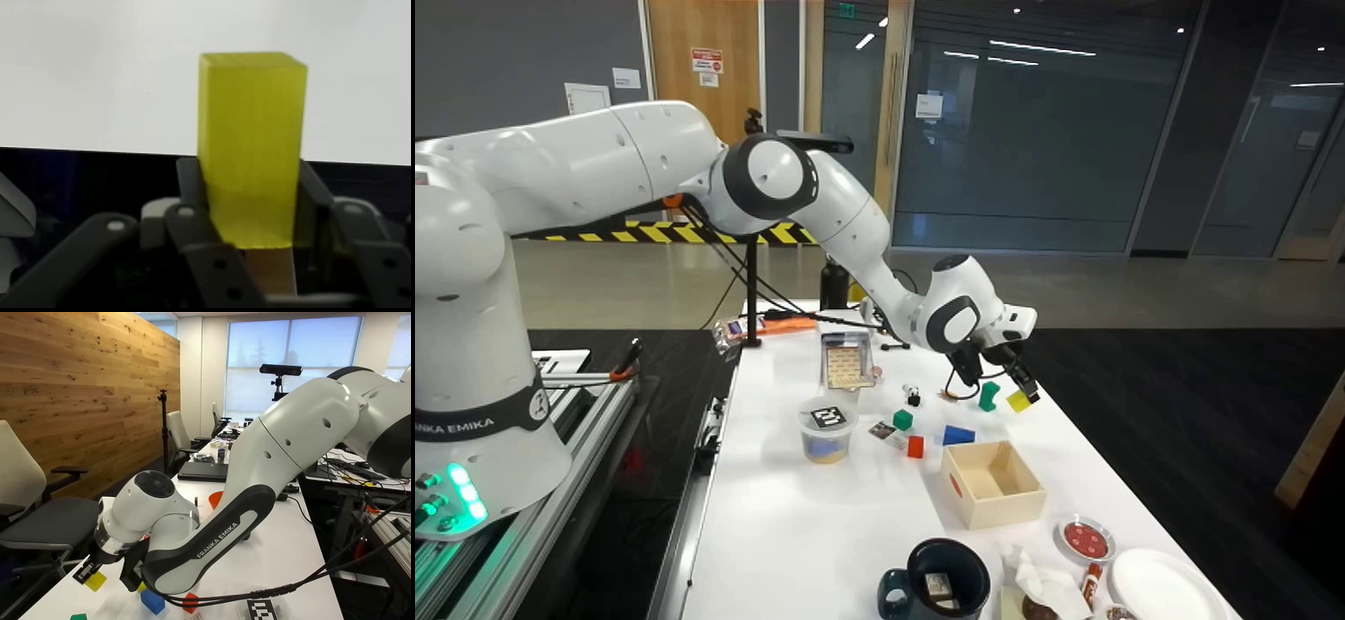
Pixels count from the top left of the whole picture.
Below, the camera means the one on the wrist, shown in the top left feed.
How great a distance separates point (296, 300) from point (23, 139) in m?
0.254

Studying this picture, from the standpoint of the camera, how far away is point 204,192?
0.465 ft

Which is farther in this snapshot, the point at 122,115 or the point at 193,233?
the point at 122,115

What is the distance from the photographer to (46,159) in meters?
1.101

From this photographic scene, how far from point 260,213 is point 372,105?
0.158 m

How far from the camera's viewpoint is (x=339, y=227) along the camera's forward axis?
123mm

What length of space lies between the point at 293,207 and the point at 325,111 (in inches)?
5.63

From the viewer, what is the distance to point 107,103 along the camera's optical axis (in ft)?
0.915

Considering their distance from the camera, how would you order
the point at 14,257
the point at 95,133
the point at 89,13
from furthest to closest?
the point at 14,257 > the point at 95,133 > the point at 89,13

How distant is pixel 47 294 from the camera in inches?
3.67

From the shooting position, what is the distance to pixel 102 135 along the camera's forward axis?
0.306 meters

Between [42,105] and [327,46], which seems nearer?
[327,46]

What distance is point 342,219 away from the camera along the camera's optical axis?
12.8cm

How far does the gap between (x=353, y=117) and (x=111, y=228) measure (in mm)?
213

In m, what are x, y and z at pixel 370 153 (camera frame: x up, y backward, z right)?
(0.001, -0.329, 0.107)

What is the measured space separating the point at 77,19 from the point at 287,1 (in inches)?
3.84

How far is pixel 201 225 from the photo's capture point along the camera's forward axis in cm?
12.0

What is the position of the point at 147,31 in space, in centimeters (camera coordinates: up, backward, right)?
(6.0, -23.0, -2.9)

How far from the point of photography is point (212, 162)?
0.478ft

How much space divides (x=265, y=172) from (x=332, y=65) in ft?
0.412

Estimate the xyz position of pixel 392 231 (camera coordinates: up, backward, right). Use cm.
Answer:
(-1.9, -12.9, 4.7)

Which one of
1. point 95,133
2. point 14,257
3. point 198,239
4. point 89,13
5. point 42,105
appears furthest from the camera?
point 14,257

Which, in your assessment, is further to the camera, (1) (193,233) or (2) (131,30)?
(2) (131,30)
